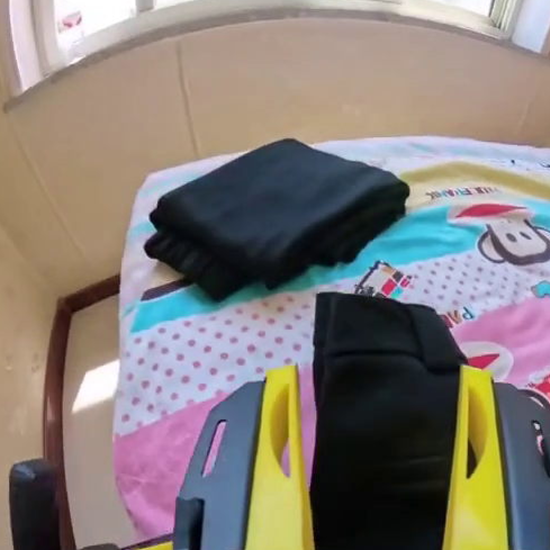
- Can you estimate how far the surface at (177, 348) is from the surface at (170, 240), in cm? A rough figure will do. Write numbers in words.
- Fourteen centimetres.
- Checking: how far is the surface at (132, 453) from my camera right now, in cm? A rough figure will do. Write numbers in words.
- Twenty-four centimetres.
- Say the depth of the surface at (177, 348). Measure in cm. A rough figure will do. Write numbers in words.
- Thirty-one centimetres.
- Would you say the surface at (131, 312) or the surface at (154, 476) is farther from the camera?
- The surface at (131, 312).
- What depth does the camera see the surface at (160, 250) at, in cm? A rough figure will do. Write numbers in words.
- Thirty-eight centimetres.
